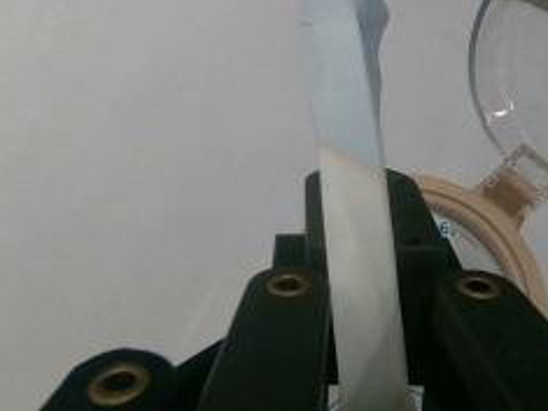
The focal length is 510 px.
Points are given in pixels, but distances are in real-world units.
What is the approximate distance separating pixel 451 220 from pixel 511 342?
0.347ft

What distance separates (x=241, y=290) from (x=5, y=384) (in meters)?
0.11

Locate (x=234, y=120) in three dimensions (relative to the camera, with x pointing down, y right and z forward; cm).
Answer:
(-4.6, -2.1, 28.0)

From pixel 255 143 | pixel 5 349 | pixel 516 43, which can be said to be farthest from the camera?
pixel 255 143

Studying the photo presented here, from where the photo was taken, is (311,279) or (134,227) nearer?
(311,279)

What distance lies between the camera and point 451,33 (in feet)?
1.03

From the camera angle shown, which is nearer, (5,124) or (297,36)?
(5,124)

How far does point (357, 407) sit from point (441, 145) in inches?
8.99

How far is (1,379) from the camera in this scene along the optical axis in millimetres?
223

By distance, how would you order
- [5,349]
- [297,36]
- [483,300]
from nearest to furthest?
[483,300] → [5,349] → [297,36]

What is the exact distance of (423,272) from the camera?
0.281ft

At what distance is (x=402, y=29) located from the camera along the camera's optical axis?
31.2 centimetres

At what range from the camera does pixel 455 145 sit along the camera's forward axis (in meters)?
0.28

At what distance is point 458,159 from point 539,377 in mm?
234

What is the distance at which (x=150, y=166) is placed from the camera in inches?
10.51

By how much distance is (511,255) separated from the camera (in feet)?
0.50

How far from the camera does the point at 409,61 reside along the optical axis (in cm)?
30.2

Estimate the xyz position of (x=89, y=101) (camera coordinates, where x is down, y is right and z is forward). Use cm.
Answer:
(-5.5, -9.7, 28.2)

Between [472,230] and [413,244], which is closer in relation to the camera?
[413,244]

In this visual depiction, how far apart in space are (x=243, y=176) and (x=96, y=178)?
0.07 metres

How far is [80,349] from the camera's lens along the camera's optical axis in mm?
229

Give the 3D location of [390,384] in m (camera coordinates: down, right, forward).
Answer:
(0.027, 0.018, 0.075)

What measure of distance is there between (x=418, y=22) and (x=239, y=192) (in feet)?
0.53
